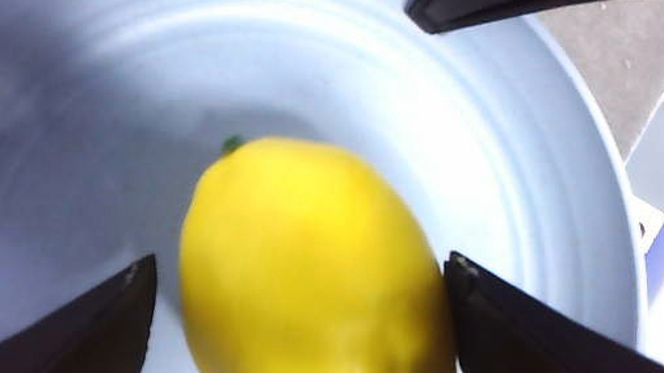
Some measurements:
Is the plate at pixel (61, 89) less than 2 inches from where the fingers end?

no

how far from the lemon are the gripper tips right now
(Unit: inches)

around 0.9 inches

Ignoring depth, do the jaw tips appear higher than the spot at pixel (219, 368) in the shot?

yes

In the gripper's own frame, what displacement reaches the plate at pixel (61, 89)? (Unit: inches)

left 2.9 inches, up 1.0 inches, forward 2.4 inches

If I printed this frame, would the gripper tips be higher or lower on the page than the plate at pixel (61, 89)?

lower

